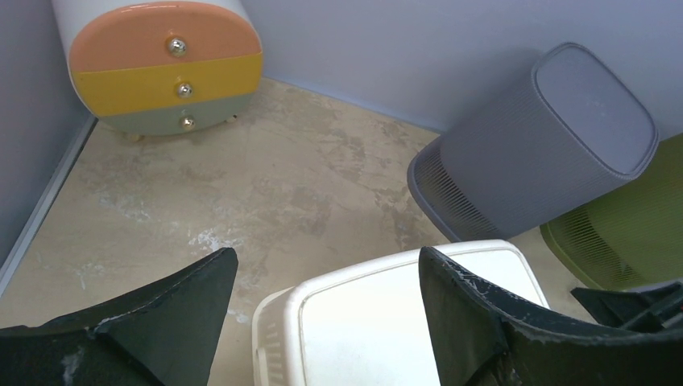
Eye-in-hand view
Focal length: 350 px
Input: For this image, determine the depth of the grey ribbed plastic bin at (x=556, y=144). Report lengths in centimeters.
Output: About 44.7 cm
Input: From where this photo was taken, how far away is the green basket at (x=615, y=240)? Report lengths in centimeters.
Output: About 64.8 cm
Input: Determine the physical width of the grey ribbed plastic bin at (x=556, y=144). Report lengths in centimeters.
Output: About 19.3 cm
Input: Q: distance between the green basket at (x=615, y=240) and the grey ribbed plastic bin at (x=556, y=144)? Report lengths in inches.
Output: About 13.6 in
